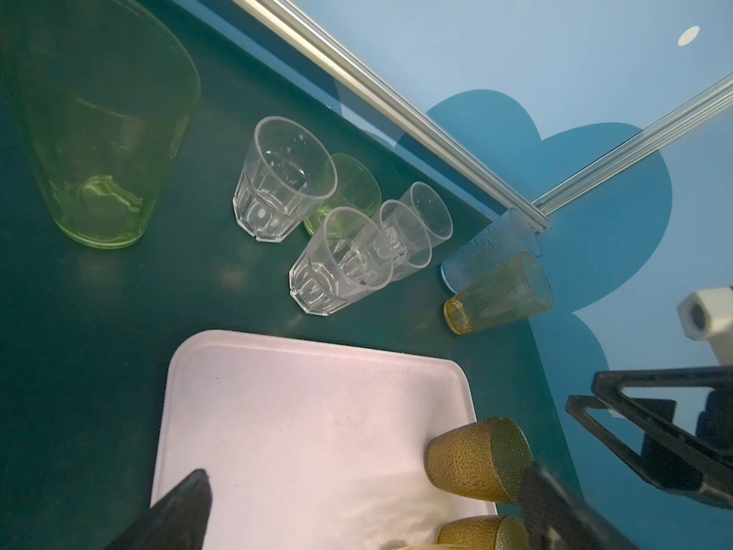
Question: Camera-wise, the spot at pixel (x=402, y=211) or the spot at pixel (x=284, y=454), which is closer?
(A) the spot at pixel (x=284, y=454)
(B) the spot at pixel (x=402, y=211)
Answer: A

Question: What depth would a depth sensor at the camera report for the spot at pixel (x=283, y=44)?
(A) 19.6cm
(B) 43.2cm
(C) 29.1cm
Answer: B

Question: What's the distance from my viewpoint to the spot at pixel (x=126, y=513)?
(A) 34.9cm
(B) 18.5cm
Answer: B

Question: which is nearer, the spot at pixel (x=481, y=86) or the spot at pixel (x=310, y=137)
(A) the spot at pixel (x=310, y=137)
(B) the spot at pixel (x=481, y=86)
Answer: A

